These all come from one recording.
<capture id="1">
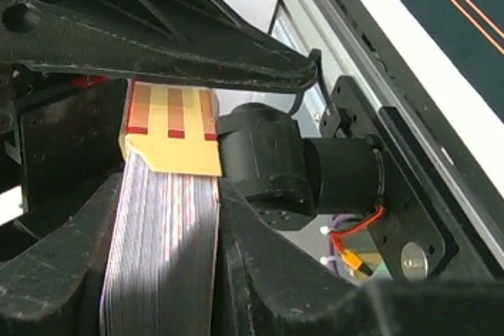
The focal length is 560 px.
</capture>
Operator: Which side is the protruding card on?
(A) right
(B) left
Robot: B
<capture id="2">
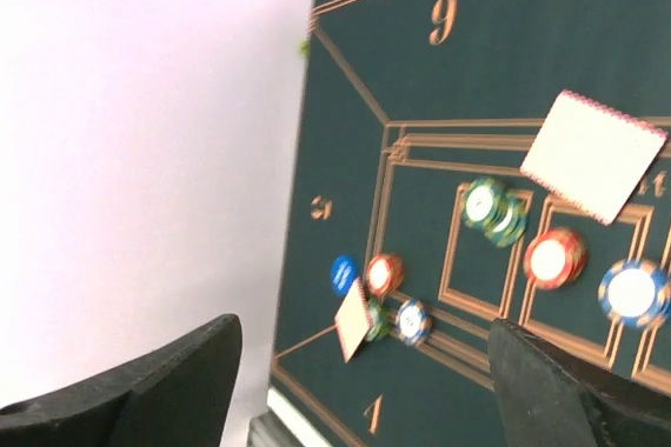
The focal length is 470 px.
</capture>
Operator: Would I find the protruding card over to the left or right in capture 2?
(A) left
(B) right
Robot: B
